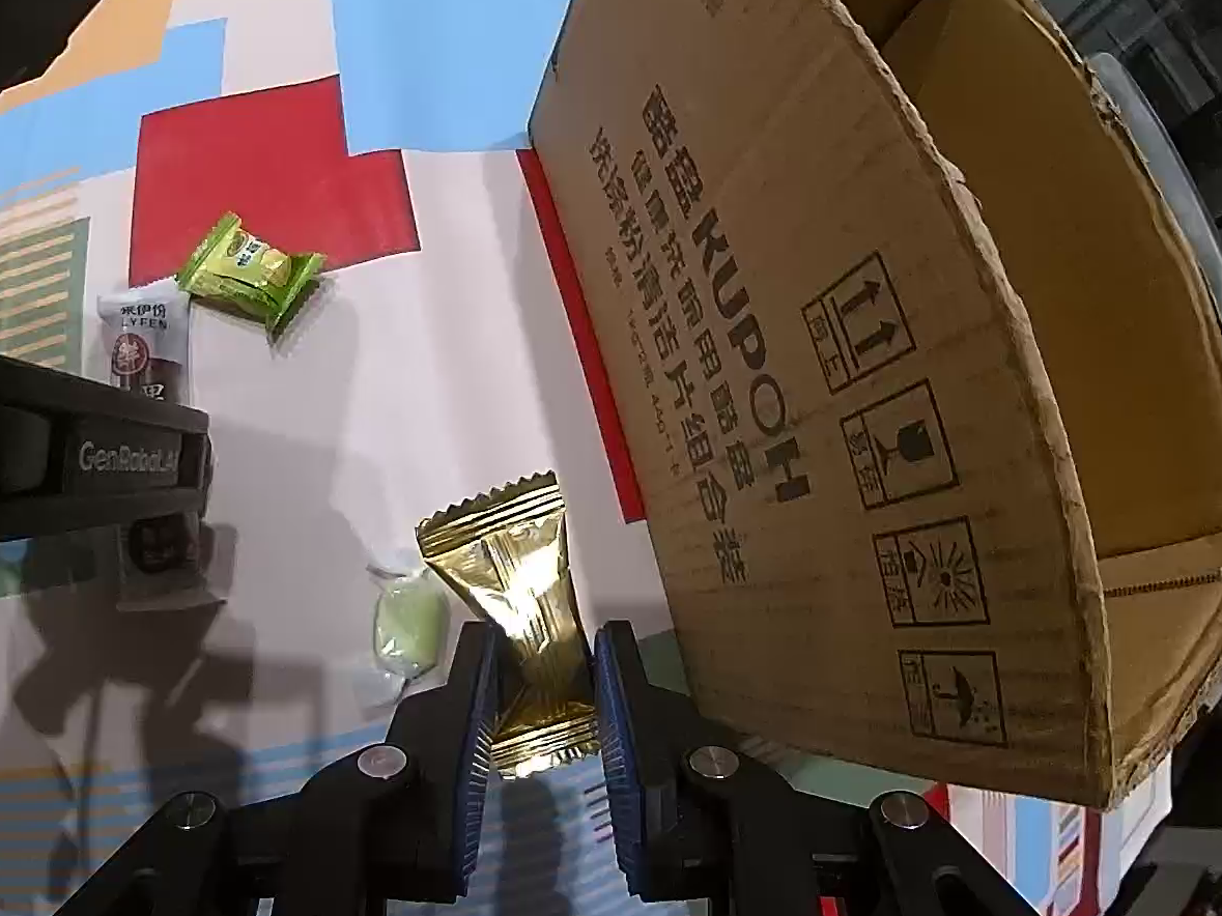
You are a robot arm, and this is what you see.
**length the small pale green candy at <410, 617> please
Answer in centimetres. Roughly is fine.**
approx. 3 centimetres

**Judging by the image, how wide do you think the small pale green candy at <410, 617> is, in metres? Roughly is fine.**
approx. 0.02 metres

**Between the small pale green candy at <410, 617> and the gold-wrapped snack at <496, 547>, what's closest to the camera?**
the gold-wrapped snack

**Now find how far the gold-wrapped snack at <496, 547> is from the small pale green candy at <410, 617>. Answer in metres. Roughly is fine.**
approx. 0.07 metres

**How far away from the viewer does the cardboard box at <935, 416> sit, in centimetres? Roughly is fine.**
approx. 8 centimetres

